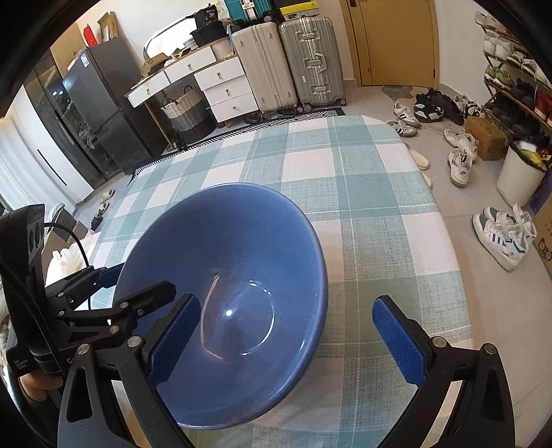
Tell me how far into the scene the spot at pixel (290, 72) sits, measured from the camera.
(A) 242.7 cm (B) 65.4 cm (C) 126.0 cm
C
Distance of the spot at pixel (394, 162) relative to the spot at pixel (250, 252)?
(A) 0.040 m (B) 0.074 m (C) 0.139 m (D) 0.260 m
D
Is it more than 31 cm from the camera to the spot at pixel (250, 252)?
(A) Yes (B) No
B
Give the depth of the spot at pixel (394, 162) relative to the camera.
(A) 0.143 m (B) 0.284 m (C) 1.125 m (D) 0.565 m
B
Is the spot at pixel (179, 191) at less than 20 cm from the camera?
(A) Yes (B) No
B
